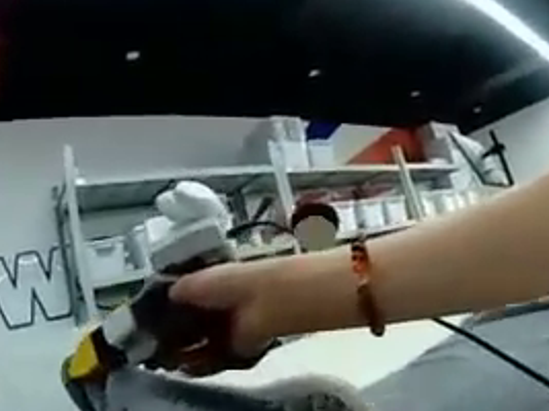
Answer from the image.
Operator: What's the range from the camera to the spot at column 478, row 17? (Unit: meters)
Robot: Approximately 3.37 m.
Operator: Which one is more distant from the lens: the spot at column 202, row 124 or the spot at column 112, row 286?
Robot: The spot at column 202, row 124.
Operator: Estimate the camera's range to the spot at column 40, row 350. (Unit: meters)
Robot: Approximately 2.21 m.
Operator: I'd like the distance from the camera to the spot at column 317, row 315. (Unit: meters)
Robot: Approximately 0.28 m.
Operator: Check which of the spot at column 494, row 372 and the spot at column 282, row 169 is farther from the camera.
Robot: The spot at column 282, row 169.
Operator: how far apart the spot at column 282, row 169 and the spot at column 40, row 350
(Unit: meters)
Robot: Approximately 2.04 m.
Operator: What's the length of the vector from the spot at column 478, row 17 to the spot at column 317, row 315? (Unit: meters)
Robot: Approximately 3.98 m.
